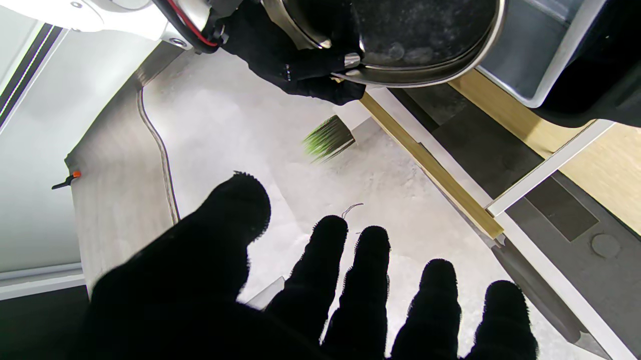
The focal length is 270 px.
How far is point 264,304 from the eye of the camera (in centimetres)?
62.0

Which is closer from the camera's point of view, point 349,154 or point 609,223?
point 609,223

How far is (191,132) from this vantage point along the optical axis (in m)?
0.93

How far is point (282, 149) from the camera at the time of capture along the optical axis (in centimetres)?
71.5

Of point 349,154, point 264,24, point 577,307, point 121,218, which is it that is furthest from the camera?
point 121,218

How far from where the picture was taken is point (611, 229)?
0.42 meters

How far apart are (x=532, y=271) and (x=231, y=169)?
72.4cm

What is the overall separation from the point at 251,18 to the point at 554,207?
1.740ft

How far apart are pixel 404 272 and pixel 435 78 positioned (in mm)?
383

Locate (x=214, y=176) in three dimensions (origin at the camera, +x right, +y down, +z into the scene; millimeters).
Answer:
(-337, -18, 812)

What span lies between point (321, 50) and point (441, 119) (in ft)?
1.24

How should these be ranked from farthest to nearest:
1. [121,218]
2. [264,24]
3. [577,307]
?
[121,218] → [577,307] → [264,24]

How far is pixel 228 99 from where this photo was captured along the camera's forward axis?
2.894 ft

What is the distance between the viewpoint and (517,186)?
0.28 meters

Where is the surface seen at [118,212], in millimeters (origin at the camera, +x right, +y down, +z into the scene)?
(-785, 114, 1016)

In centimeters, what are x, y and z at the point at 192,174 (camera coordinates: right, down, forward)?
(-42.9, -2.4, 86.5)

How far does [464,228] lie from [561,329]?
0.20 metres

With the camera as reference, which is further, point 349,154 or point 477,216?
point 349,154

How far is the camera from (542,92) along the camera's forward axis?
188 mm

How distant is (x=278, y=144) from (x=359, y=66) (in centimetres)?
47.7

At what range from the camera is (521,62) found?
21.3 centimetres

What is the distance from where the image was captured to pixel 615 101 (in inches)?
6.40
